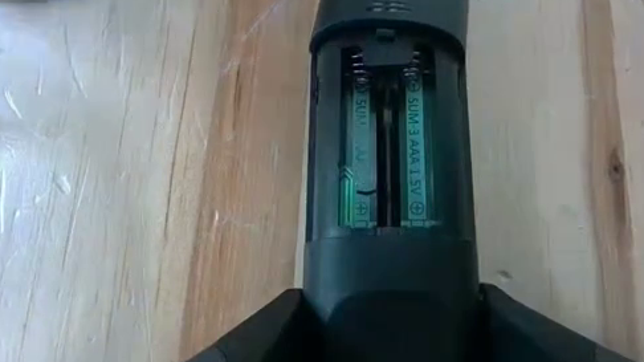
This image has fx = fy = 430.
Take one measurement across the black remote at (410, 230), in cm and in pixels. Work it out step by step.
Actual size ≈ 3.8 cm
Opposite edges: (305, 230), (475, 230)
Size in pixels = 475 − 305 = 170 px
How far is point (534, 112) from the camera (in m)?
0.123
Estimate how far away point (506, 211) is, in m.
0.117
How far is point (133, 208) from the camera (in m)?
0.127
